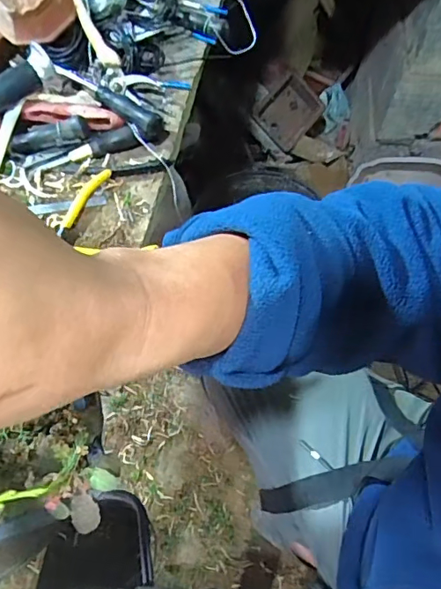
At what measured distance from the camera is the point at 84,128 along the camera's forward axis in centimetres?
55.9

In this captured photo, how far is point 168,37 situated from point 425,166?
0.715m

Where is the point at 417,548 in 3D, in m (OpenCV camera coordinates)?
(0.132, 0.172, 0.333)

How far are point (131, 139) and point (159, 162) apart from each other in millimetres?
46

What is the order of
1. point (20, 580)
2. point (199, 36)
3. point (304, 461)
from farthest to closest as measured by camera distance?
point (199, 36)
point (304, 461)
point (20, 580)

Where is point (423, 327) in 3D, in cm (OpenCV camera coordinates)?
(11.4, 2.0, 28.7)

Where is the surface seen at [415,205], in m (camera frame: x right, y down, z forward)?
(0.117, -0.052, 0.312)

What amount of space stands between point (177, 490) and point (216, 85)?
923 millimetres

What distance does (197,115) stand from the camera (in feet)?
3.873

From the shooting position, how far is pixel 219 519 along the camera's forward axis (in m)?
1.000

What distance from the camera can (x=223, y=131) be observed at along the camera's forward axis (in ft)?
3.913

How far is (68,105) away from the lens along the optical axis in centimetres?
57.5

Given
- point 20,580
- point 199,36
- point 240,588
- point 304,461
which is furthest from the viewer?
point 240,588

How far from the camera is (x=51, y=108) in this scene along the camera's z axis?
0.572 meters

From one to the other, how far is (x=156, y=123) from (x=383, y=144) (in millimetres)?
876

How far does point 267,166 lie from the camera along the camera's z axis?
132.9cm

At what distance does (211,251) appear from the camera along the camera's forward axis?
23.4cm

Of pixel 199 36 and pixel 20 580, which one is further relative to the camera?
pixel 199 36

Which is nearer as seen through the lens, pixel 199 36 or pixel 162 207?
pixel 199 36

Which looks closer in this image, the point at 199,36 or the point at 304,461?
the point at 304,461

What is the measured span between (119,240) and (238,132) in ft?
2.573

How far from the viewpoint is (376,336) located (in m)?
0.290

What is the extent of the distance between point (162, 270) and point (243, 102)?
1143 mm
